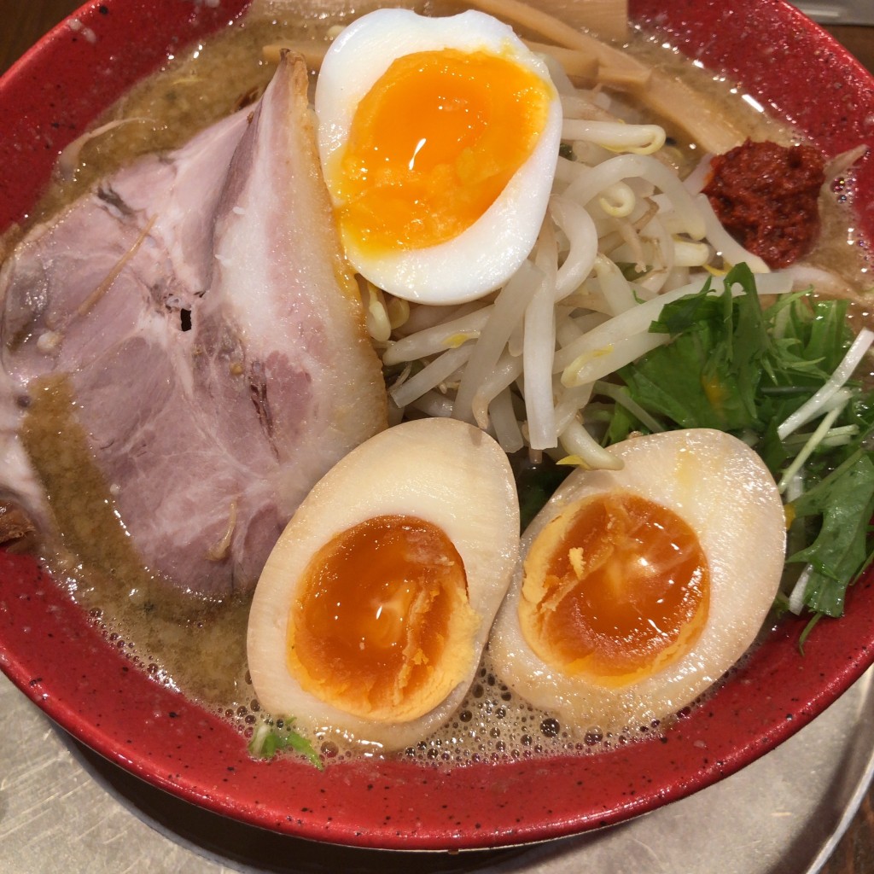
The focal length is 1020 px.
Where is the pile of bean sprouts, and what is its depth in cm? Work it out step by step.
Pixel: (568, 293)
Opposite edges: (449, 415), (704, 160)
Size in pixels = √((704 - 449)² + (415 - 160)²) = 361 px
True size ≈ 6.3 cm
Distance = focal length · true size / size in pixels = 1020 · 6.3 / 361 = 17.8 cm
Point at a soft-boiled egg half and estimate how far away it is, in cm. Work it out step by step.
Pixel: (387, 586)
Opposite edges: (311, 733), (470, 427)
Size in pixels = √((470 - 311)² + (733 - 427)²) = 345 px
True size ≈ 5.6 cm
Distance = focal length · true size / size in pixels = 1020 · 5.6 / 345 = 16.6 cm
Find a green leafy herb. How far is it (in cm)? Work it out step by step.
Pixel: (282, 741)
Opposite edges: (253, 735), (320, 757)
Size in pixels = √((320 - 253)² + (757 - 735)²) = 71 px
True size ≈ 1.1 cm
Distance = focal length · true size / size in pixels = 1020 · 1.1 / 71 = 15.8 cm
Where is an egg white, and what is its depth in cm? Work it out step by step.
Pixel: (365, 492)
Opposite edges: (282, 715), (478, 429)
Size in pixels = √((478 - 282)² + (715 - 429)²) = 347 px
True size ≈ 5.6 cm
Distance = focal length · true size / size in pixels = 1020 · 5.6 / 347 = 16.5 cm
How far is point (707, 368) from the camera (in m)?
0.169
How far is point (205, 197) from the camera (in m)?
0.179
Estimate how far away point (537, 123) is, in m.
0.168
